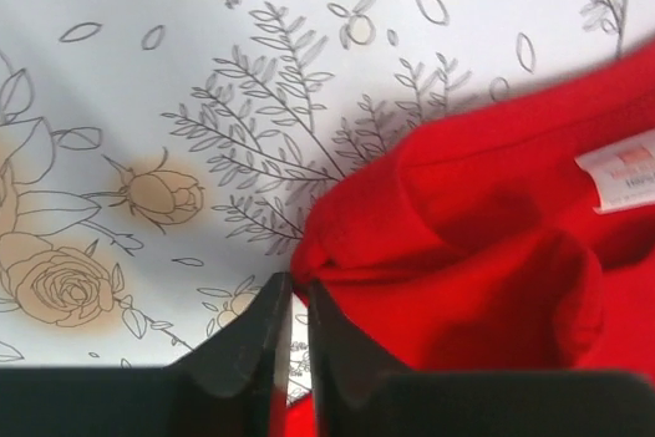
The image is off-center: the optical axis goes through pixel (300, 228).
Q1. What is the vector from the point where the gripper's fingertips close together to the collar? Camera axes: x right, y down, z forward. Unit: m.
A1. (0.001, 0.000, -0.002)

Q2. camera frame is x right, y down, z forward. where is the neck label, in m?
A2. (0.096, -0.017, 0.135)

